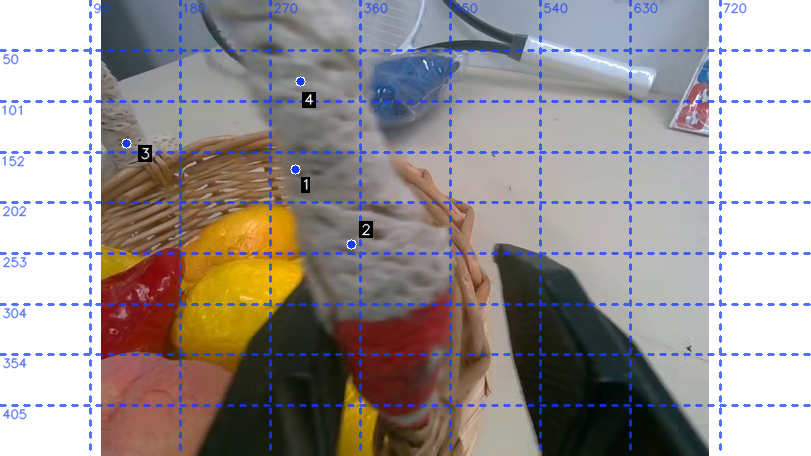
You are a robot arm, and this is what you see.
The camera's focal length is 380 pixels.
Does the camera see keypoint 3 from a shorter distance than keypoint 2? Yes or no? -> no
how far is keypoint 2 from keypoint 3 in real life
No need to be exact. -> 19 centimetres
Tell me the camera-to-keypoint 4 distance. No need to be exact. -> 6 centimetres
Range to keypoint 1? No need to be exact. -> 6 centimetres
